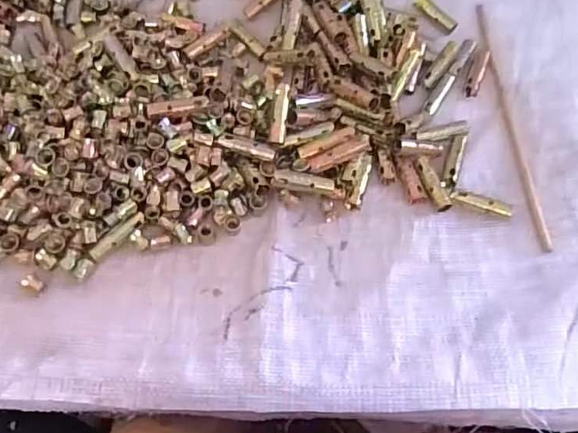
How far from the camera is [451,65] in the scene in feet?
1.324

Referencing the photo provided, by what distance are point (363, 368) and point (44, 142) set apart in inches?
9.57

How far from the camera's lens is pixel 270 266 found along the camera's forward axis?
0.339 m

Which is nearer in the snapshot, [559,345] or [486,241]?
[559,345]

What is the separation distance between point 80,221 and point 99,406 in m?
0.112

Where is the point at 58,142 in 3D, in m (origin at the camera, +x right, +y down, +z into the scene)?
(-0.149, -0.048, 0.340)

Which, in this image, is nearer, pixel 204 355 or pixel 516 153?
pixel 204 355

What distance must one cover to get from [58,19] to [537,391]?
421 mm

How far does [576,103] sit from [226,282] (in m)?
0.293

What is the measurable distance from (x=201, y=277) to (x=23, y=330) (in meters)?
0.107

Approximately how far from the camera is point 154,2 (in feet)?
1.405

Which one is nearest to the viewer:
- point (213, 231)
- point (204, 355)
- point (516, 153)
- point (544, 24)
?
point (204, 355)

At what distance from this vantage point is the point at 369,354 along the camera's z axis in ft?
1.058

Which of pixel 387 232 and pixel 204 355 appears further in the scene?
pixel 387 232

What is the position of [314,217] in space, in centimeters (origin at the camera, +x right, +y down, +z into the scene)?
(1.7, 0.0, 36.0)

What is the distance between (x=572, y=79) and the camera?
42.0 centimetres

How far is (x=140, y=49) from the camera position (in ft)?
1.247

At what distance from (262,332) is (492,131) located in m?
0.225

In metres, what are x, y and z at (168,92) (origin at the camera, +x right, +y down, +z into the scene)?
(-0.085, -0.087, 0.370)

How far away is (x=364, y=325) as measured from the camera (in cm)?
33.1

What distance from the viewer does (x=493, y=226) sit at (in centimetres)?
36.3

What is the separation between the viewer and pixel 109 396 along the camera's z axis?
29.6cm

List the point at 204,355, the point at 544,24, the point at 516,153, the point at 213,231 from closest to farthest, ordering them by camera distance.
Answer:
the point at 204,355, the point at 213,231, the point at 516,153, the point at 544,24
